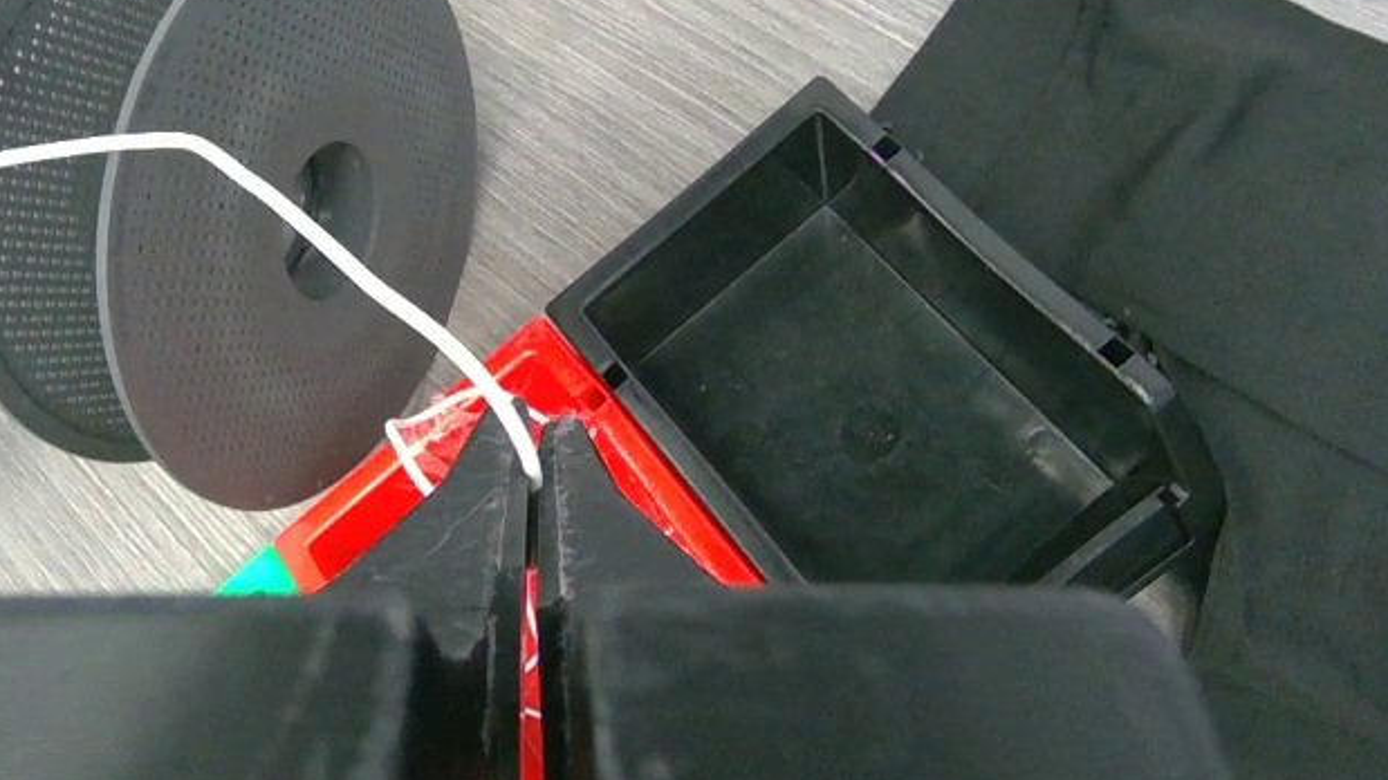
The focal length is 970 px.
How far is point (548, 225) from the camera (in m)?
0.42
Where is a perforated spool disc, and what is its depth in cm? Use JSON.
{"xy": [306, 61], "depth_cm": 29.5}
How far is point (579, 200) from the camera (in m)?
0.42
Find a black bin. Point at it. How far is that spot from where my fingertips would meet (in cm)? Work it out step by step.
Where the fingertips would meet: pixel (535, 436), depth ~ 14.9 cm
Black bin: pixel (920, 429), depth ~ 35.0 cm
Forward = object depth - fingertip depth = 35.0 - 14.9 = 20.1 cm
Right of the fingertips ~ 13.5 cm
Down from the fingertips ~ 2.2 cm
Distance = sqrt(forward**2 + right**2 + down**2) = sqrt(20.1**2 + 13.5**2 + 2.2**2) = 24.3 cm
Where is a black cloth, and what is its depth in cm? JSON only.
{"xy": [1243, 166], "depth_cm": 32.2}
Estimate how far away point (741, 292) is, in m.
0.38
